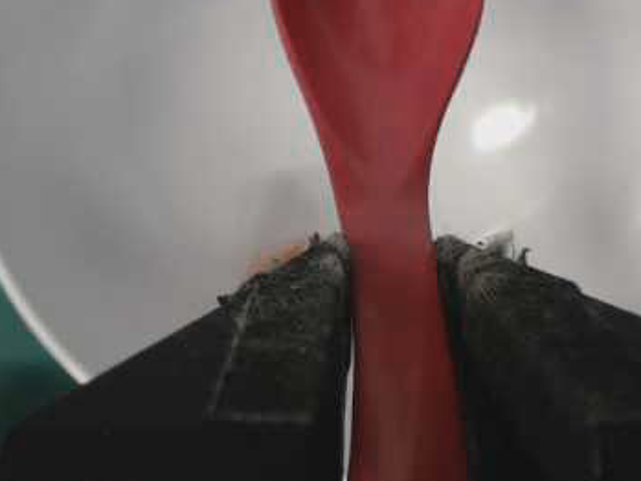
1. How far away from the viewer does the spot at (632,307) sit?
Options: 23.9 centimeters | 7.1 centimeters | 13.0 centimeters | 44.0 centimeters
23.9 centimeters
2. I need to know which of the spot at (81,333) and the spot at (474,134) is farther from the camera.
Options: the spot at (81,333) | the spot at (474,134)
the spot at (474,134)
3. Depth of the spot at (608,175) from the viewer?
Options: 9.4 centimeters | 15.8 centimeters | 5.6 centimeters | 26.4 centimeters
26.4 centimeters
